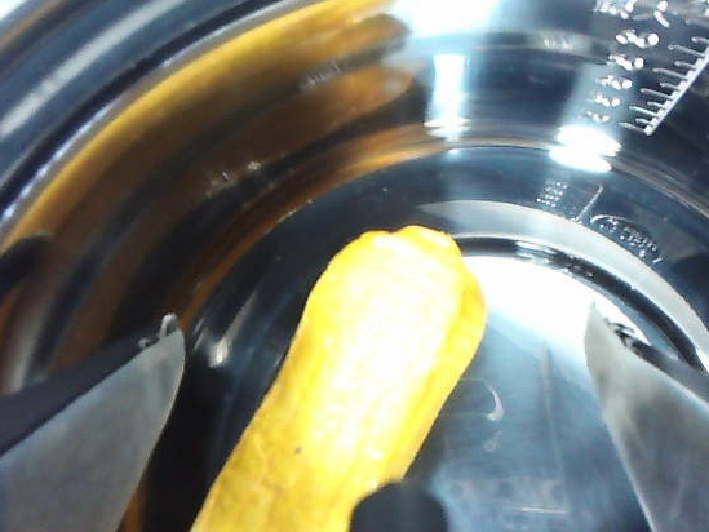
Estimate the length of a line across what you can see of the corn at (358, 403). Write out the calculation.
True span ≈ 3.8 cm
Opposite edges: (281, 364), (425, 437)
Span in the image = √((425 - 281)² + (437 - 364)²) = 161 px
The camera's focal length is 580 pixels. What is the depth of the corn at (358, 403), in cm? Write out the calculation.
Distance = focal length · true span / span in the image = 580 · 3.8 / 161 = 13.7 cm
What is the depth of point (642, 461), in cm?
10.5
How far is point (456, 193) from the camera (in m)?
0.18
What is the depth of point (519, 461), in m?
0.18
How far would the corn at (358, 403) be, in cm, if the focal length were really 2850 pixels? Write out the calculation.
Distance = focal length · true span / span in the image = 2850 · 3.8 / 161 = 67.3 cm
